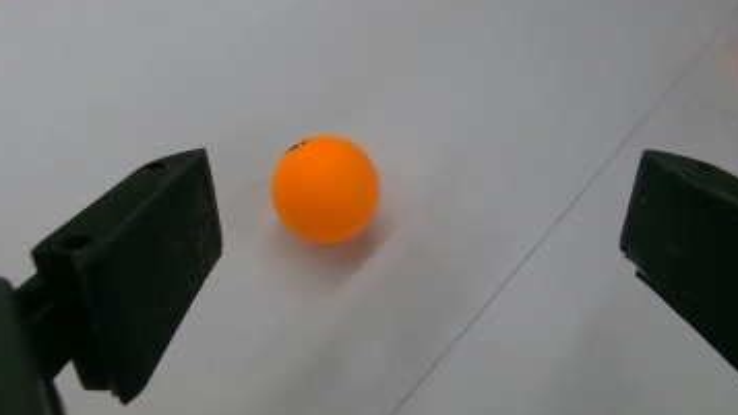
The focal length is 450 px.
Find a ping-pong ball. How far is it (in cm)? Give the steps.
Pixel: (323, 182)
Edge pixels: (271, 189), (379, 189)
Apparent size = 379 - 271 = 108 px
Physical size ~ 3.8 cm
Depth = focal length * physical size / apparent size = 450 * 3.8 / 108 = 15.8 cm
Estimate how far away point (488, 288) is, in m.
0.172
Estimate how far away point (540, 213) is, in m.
0.190
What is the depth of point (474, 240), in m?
0.182
